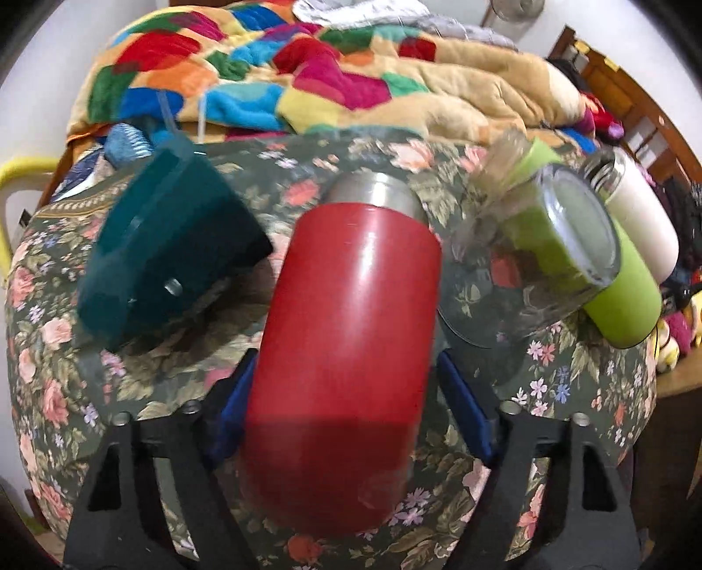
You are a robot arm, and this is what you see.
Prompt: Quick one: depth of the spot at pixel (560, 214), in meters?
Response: Roughly 0.069 m from the viewpoint.

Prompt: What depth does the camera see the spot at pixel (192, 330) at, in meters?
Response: It's roughly 0.120 m from the lens.

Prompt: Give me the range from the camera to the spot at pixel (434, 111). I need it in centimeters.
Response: 32.4 cm, roughly.

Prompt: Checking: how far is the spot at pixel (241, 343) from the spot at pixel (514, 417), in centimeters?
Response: That's roughly 11.9 cm.

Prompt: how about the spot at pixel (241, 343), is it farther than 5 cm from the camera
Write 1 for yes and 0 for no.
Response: 1

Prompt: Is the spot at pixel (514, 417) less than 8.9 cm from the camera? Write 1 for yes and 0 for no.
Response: 1

